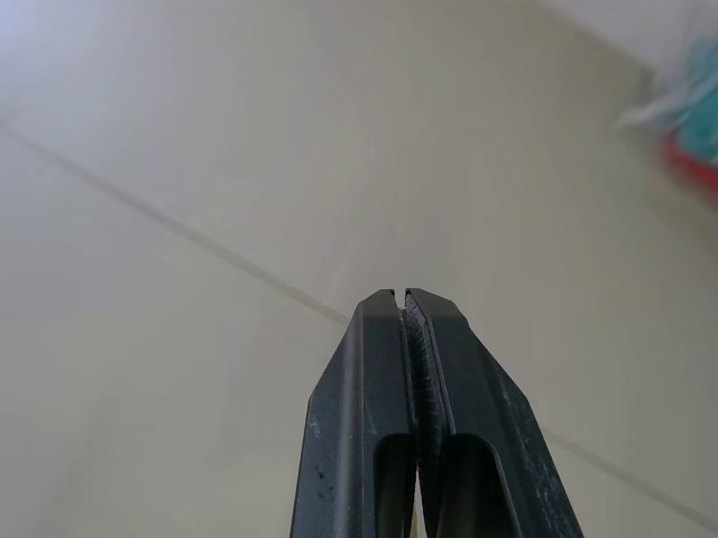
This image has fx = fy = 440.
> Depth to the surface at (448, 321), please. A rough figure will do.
3 inches
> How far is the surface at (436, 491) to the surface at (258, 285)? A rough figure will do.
5 inches
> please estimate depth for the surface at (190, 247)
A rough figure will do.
7 inches
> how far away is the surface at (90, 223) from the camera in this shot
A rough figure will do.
7 inches
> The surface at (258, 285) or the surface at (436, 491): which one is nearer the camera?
the surface at (436, 491)
